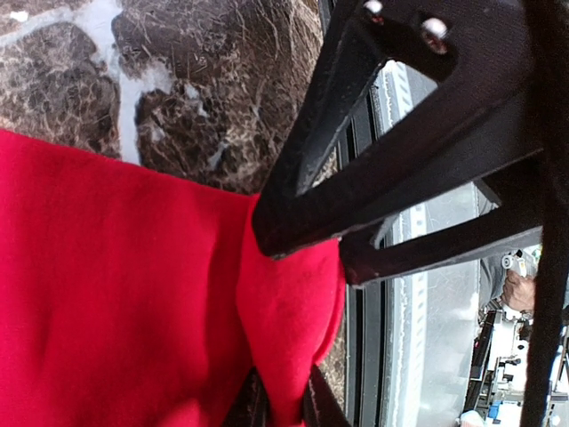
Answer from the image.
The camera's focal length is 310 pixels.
Looking at point (49,149) and point (397,106), the one further back is point (397,106).
The range from the camera to point (188,121) is 0.09 meters.
Relative to the camera, point (328,92) sits at a depth of 0.07 meters.
Going straight from point (188,121) to point (305,329) covers 0.07 meters.
The scene depth at point (433,244) is 0.09 meters.
The distance between the lens and point (305,329) is 0.08 meters.
